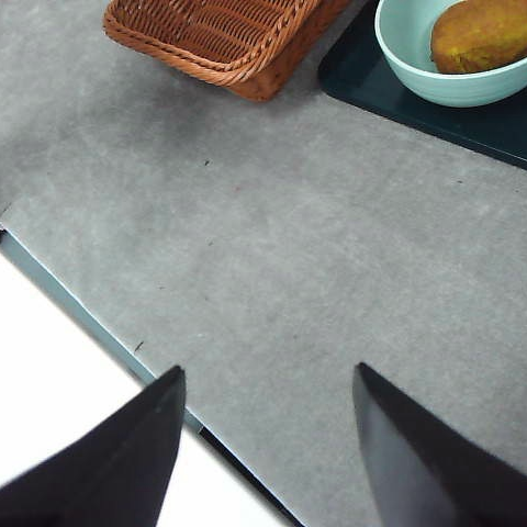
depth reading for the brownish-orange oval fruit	12.2 inches
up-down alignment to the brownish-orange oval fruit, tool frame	3.6 inches up
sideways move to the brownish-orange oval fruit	5.2 inches right
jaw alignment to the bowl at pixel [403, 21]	3.7 inches right, 4.1 inches up
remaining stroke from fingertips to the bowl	11.0 inches
